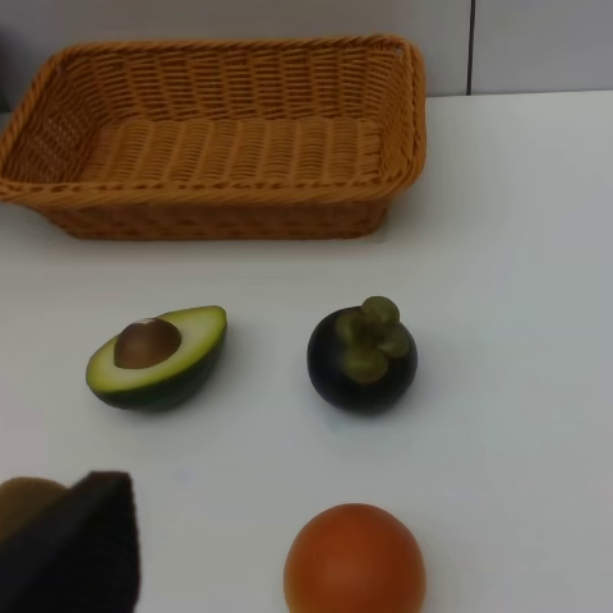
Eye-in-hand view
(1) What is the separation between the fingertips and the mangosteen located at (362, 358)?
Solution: 29.2 centimetres
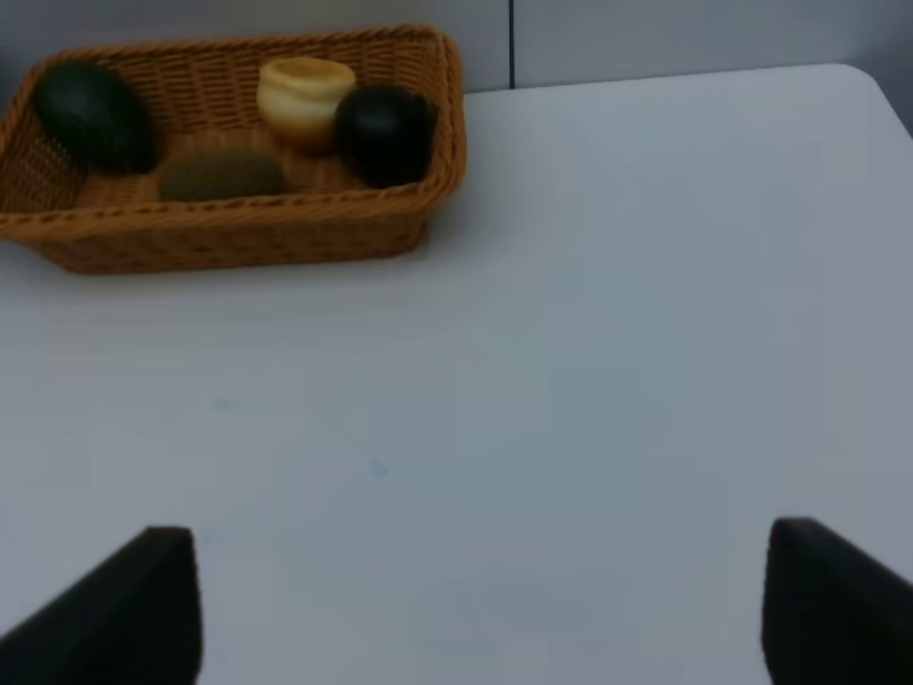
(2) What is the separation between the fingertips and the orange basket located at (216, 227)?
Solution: 41.1 centimetres
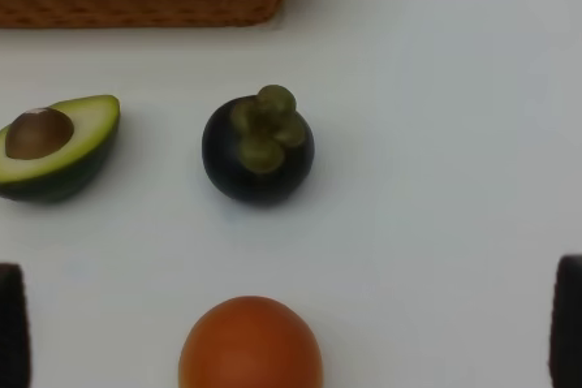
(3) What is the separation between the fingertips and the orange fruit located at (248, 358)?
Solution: 22.6 centimetres
